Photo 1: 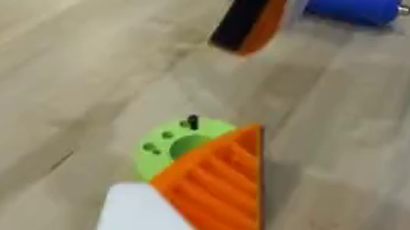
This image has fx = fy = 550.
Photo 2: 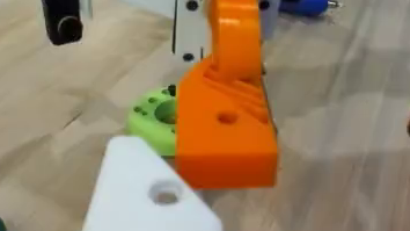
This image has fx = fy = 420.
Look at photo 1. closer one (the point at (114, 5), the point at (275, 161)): point at (275, 161)
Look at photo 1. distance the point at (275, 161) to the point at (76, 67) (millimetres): 237
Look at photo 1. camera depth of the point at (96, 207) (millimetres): 404
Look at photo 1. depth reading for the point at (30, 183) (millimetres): 428
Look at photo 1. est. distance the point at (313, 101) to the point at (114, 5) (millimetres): 300
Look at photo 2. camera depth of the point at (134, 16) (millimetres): 622
